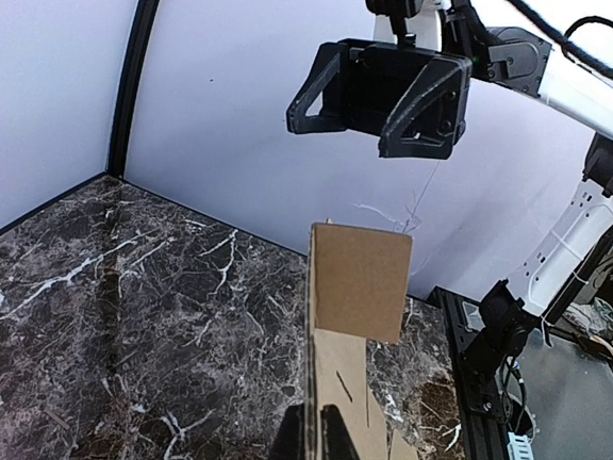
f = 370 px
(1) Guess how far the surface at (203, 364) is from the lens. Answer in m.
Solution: 0.384 m
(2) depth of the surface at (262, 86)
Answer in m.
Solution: 0.607 m
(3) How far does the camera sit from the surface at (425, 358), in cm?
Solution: 51.6 cm
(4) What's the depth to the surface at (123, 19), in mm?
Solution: 535 mm
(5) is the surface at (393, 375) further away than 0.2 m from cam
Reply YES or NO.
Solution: YES
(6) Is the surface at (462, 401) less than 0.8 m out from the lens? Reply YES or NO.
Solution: YES
